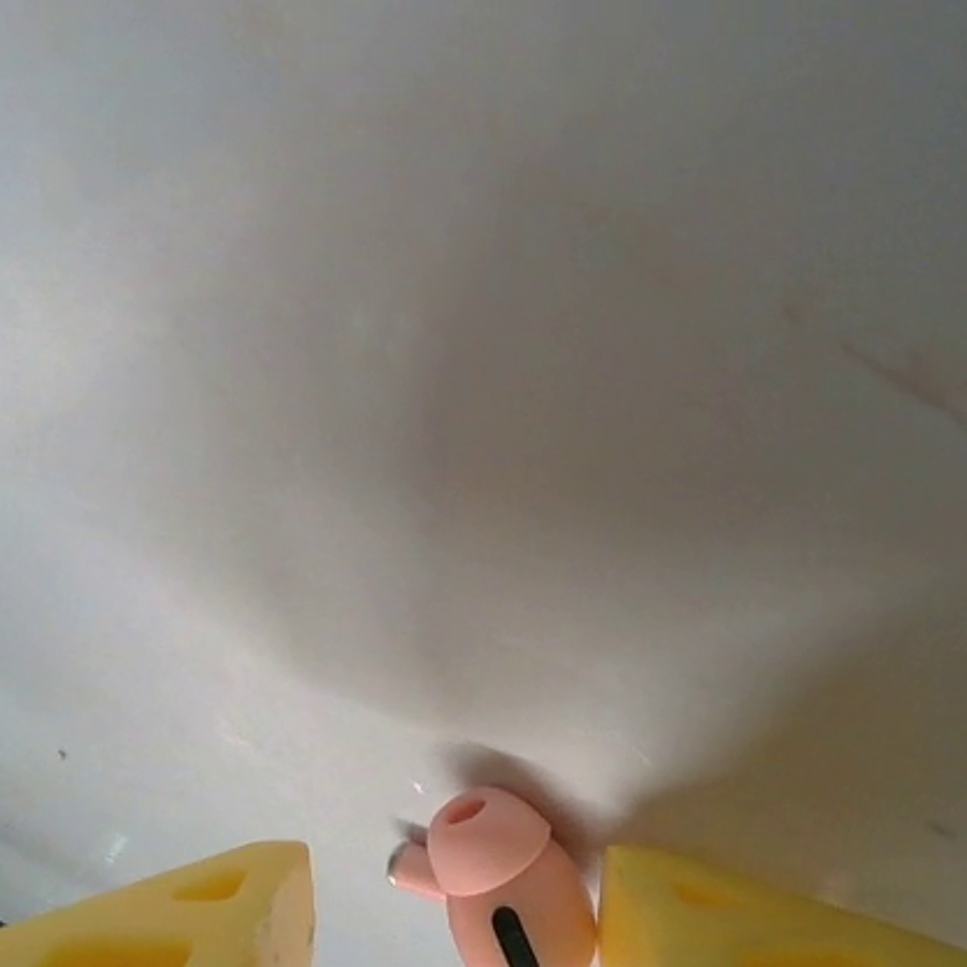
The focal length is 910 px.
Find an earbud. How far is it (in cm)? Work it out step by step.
Position in the image: (512, 893)
Edge pixels: (456, 943), (563, 850)
Span in the image = √((563 - 456)² + (943 - 850)²) = 142 px
Real span ≈ 1.5 cm
Depth = focal length × real span / span in the image = 910 × 1.5 / 142 = 9.6 cm
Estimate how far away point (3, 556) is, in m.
0.124
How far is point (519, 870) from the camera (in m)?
0.092
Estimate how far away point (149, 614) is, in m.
0.114
